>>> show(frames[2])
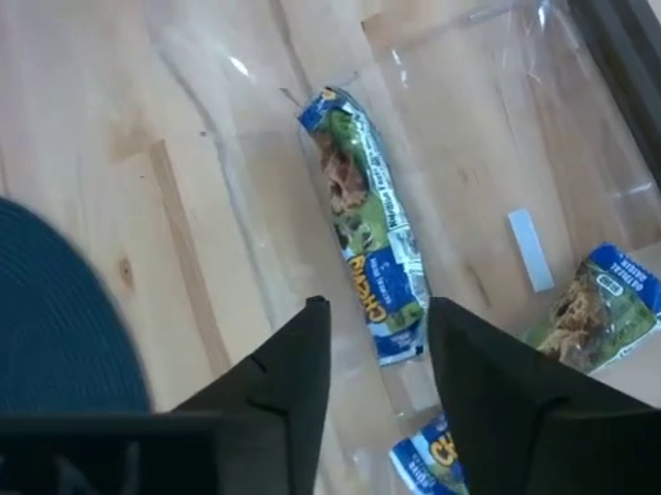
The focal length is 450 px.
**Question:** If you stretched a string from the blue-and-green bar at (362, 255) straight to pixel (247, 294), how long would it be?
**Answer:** I get 7.6 centimeters.

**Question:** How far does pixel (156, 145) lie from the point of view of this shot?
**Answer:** It's about 27.1 centimeters away.

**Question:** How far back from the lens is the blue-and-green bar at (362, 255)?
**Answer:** Its depth is about 20.2 centimeters.

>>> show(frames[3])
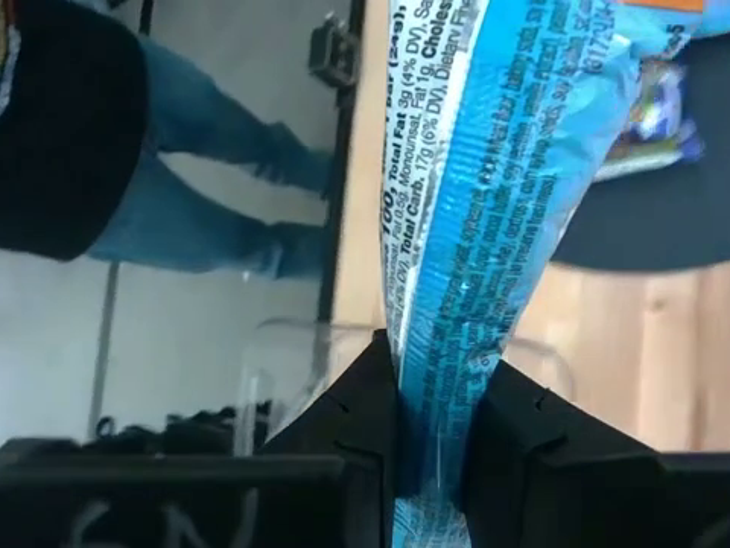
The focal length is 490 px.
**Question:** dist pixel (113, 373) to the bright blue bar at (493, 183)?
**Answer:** roughly 227.8 centimeters

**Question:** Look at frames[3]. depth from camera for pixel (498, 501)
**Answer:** Its depth is about 7.2 centimeters.

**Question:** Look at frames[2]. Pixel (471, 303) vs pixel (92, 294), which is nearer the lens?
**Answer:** That's pixel (471, 303).

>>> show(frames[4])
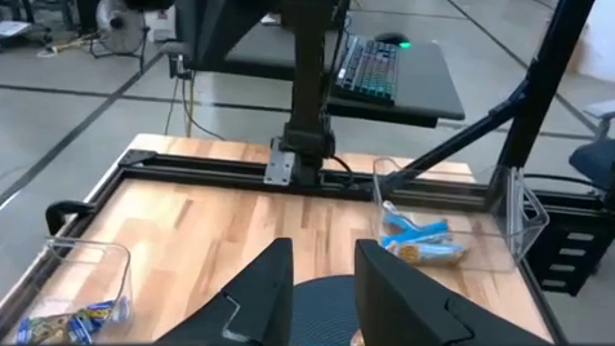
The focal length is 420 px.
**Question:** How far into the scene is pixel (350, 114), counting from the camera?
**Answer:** Maybe 107.1 centimeters.

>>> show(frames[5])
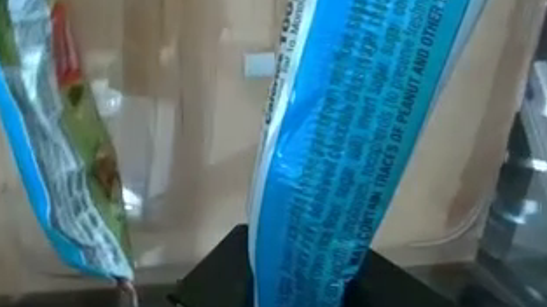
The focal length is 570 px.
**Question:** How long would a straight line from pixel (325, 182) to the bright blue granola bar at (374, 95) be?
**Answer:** 1.4 centimeters

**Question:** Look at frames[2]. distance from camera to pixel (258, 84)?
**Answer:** Roughly 25.5 centimeters from the viewpoint.

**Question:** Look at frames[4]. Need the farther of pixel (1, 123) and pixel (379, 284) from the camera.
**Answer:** pixel (1, 123)

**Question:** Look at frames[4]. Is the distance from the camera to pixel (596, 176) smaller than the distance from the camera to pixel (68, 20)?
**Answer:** yes

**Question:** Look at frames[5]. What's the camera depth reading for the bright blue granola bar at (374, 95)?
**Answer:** Estimated at 8.2 centimeters.

